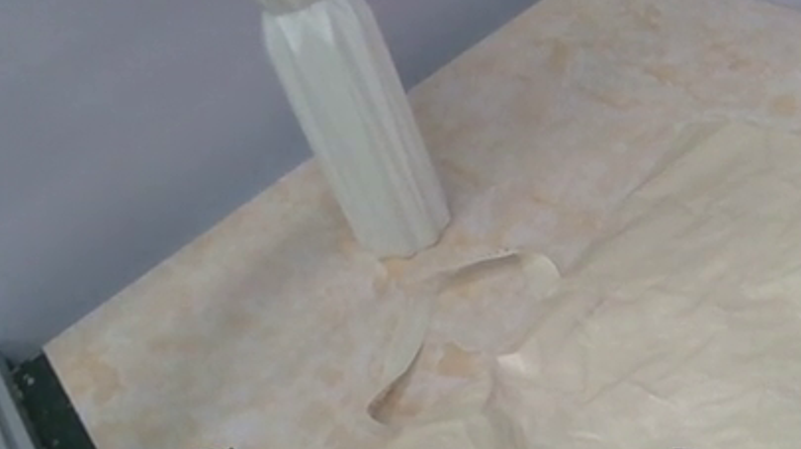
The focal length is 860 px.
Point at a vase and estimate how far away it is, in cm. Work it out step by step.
Location: (329, 56)
Endpoints: (301, 126), (401, 82)
Apparent span = sqrt((401 - 301)^2 + (126 - 82)^2) = 109 px
Physical span ≈ 7.8 cm
Depth = focal length * physical span / apparent span = 860 * 7.8 / 109 = 61.5 cm
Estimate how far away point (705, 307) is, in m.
0.577
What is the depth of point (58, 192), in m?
0.770
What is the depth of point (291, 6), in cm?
54.3
